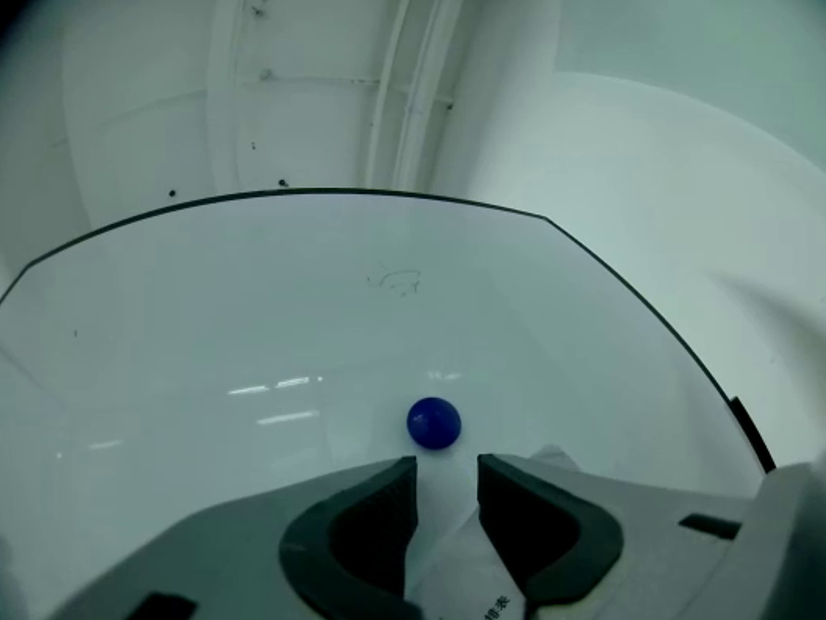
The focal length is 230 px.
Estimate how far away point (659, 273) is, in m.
0.638
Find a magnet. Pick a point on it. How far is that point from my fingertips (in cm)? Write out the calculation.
Where the fingertips would meet: pixel (459, 450), depth ~ 11.0 cm
Magnet: pixel (432, 423), depth ~ 12.0 cm
Forward = object depth - fingertip depth = 12.0 - 11.0 = 1.0 cm
Right of the fingertips ~ -1.3 cm
Down from the fingertips ~ -1.1 cm
Total distance = sqrt(forward**2 + right**2 + down**2) = sqrt(1.0**2 + (-1.3)**2 + (-1.1)**2) = 2.0 cm
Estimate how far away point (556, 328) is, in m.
0.224
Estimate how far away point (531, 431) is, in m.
0.140
